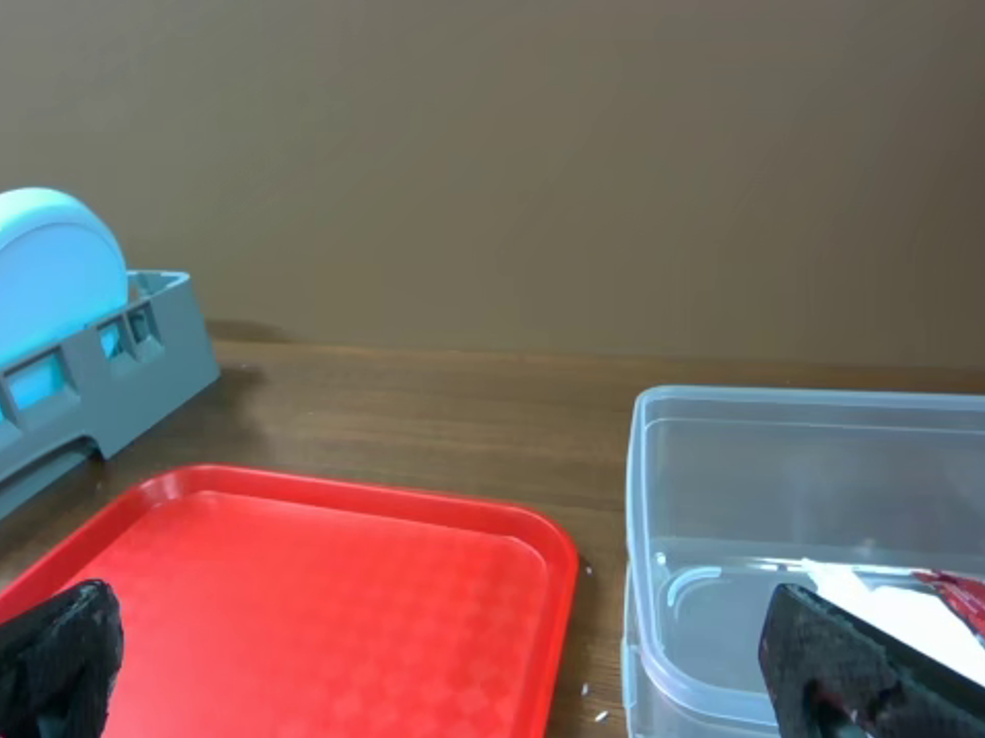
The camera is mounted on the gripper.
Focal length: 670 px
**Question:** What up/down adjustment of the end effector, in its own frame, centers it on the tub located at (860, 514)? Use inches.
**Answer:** Down: 6 in.

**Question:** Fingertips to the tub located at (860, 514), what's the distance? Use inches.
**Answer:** About 13 in.

